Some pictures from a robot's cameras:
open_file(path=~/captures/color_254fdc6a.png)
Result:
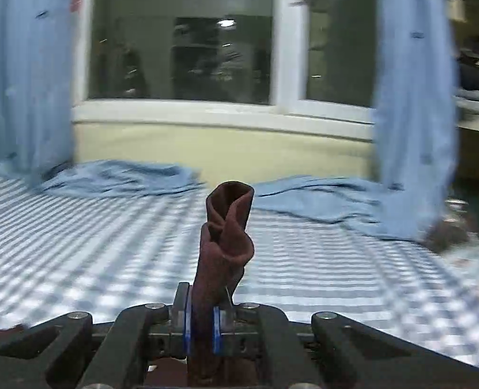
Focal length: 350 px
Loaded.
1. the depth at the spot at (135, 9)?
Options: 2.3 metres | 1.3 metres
1.3 metres
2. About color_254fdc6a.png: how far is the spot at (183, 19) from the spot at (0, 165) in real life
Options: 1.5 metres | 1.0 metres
1.0 metres
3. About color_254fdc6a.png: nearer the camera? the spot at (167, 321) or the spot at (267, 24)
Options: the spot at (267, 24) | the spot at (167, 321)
the spot at (167, 321)
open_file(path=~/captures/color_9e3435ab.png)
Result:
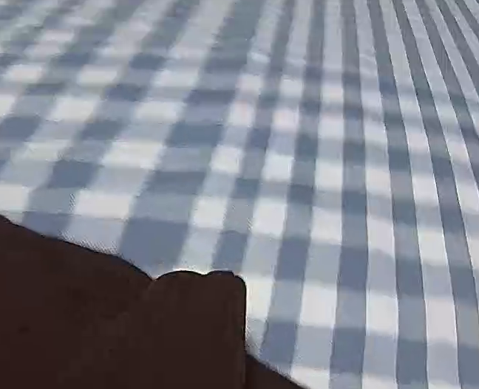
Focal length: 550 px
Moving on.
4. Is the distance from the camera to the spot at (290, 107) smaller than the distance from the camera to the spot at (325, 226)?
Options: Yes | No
No
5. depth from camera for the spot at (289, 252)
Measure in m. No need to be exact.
0.3 metres
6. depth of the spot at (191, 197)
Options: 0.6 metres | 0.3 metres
0.3 metres
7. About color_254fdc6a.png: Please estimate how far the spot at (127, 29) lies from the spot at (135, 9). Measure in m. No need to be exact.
0.1 metres
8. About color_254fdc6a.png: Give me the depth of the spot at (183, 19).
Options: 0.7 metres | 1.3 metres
1.3 metres
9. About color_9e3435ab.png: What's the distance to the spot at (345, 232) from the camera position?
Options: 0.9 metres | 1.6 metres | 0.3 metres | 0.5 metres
0.3 metres
